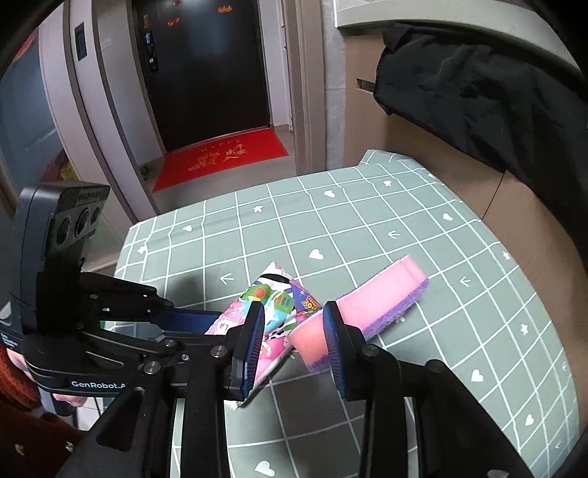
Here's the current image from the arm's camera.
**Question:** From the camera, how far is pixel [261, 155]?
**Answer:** 152.7 cm.

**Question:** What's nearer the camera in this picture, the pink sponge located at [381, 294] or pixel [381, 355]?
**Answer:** Pixel [381, 355].

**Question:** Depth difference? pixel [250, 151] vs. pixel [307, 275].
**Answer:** 137.2 cm.

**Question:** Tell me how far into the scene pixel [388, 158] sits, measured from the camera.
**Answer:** 41.4 cm.

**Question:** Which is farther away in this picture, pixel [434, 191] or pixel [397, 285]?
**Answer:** Pixel [434, 191].

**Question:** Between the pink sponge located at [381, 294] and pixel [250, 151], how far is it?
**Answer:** 169.4 cm.

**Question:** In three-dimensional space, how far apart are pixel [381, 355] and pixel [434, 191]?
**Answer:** 31.8 cm.

